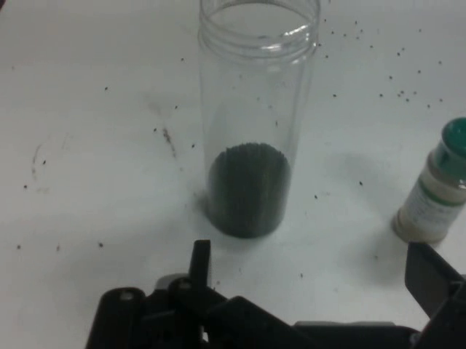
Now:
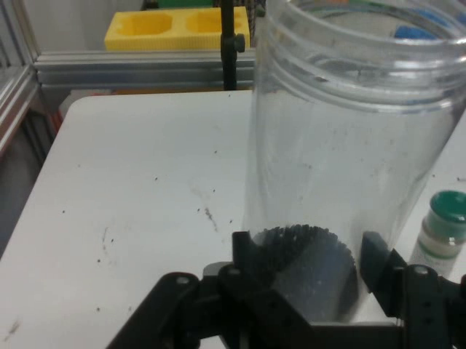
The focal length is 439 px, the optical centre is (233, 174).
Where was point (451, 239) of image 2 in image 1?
[463, 182]
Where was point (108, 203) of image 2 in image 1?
[43, 116]
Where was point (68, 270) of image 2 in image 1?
out of view
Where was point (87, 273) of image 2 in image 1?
[10, 201]
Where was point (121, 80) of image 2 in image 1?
out of view
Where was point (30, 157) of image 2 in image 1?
out of view
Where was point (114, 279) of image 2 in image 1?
[42, 209]
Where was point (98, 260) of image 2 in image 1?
[25, 185]
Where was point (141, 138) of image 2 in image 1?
[92, 38]
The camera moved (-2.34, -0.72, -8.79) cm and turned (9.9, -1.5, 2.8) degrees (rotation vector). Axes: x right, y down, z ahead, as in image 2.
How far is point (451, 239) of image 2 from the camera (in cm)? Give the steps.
In image 1: (463, 182)
Lens distortion: small
Without the rotation = (463, 182) rotated by (-9.9, 1.5, -2.8) degrees = (484, 248)
Shift in x = 484 - 451 = 33 px
Pixels from centre = 484 - 233 = 251 px
Depth = (focal length × move right - pixels from centre × move ahead) / shift = (439 × (-2.34) - 251 × (-8.79)) / 33 = (-1027.26 - (-2206.29)) / 33 = 1179.03 / 33 = 35.7 cm
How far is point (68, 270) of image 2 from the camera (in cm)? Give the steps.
In image 1: out of view, so can't triangulate
Depth ≈ 44.6 cm
